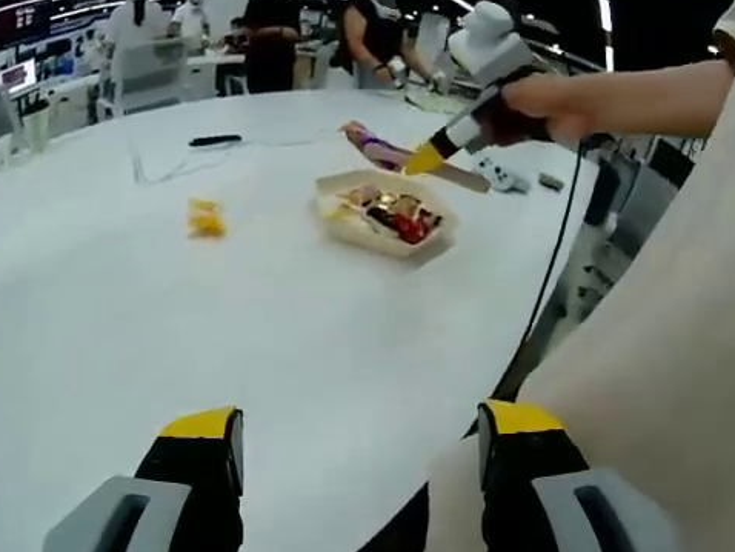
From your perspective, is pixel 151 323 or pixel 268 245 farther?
pixel 268 245

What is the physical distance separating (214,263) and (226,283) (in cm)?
3.7

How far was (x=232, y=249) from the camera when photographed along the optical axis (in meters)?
0.369

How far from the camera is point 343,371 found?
0.277 m

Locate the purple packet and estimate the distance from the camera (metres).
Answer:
(371, 143), 0.340 metres

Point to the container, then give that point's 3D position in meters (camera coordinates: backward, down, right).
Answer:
(371, 242), at (-0.404, -0.042, 0.005)

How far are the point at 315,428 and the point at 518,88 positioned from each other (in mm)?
336

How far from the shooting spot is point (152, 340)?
0.824ft

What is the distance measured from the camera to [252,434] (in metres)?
0.216

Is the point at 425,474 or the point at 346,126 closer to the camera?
the point at 425,474

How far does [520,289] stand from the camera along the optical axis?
1.356 ft

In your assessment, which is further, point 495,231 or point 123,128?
point 123,128

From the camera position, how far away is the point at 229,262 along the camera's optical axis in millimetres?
352

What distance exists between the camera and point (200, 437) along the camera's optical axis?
0.083 meters

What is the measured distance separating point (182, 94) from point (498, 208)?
1.893m

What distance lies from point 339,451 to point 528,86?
0.343 m

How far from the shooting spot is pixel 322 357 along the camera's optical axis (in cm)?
28.4

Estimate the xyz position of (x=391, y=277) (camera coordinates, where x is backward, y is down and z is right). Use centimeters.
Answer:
(-38.6, 0.2, 2.8)

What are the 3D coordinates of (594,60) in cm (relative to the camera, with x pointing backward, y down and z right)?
(-359.5, -352.0, 390.4)

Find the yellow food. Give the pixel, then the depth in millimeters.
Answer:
(206, 220), 371 millimeters
